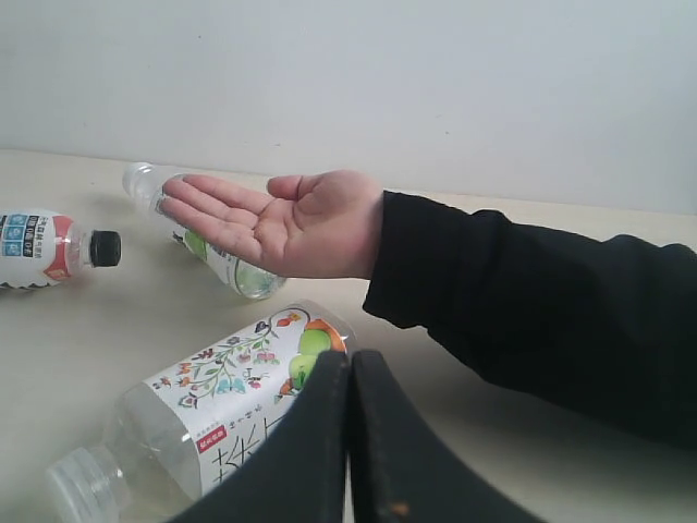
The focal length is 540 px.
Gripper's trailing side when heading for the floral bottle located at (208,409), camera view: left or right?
Right.
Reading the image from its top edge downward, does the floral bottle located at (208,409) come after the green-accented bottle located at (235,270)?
Yes.
